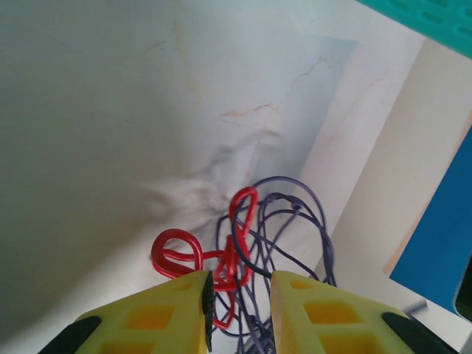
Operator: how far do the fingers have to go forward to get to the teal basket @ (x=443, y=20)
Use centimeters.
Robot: 5.0
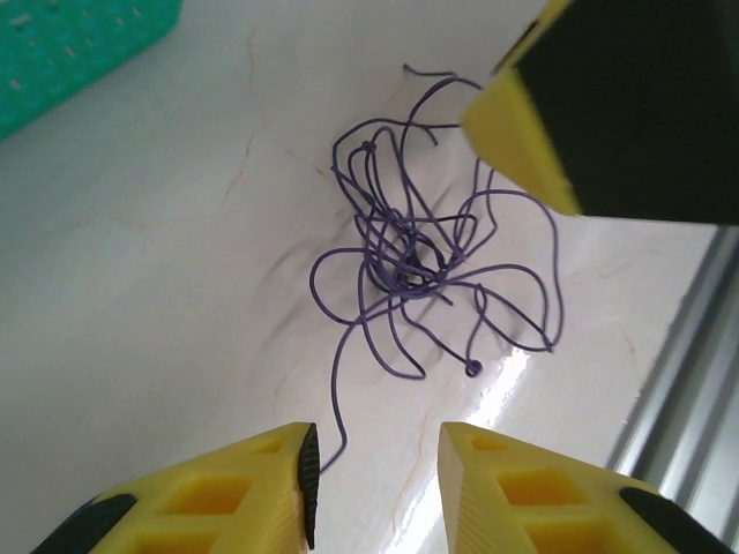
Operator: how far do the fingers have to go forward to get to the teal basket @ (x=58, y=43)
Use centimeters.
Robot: 10.8
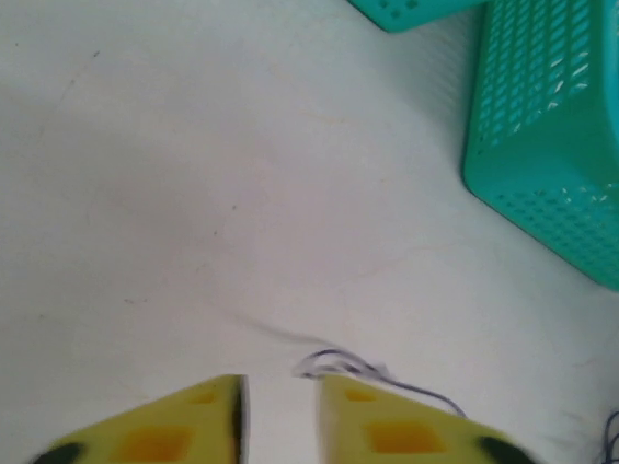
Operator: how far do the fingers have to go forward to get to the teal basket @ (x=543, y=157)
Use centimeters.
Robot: 15.8
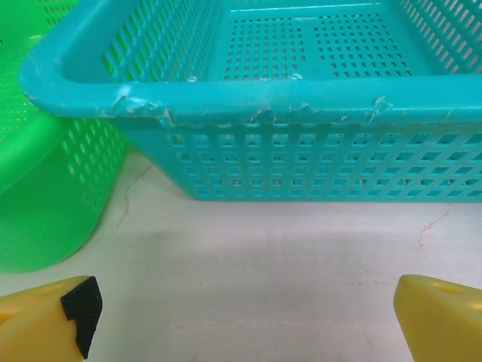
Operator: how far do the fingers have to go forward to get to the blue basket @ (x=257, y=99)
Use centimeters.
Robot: 1.5
